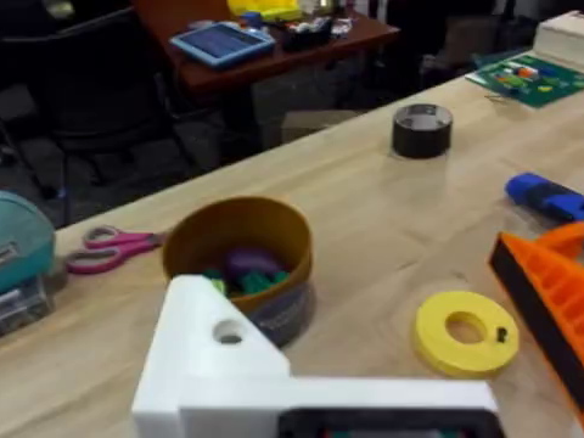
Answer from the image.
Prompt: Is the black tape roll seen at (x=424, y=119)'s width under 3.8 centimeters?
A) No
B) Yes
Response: A

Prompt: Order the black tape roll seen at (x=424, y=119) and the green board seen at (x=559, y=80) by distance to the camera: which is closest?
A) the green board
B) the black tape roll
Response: B

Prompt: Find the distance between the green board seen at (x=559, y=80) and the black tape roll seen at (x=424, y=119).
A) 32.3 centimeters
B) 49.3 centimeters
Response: A

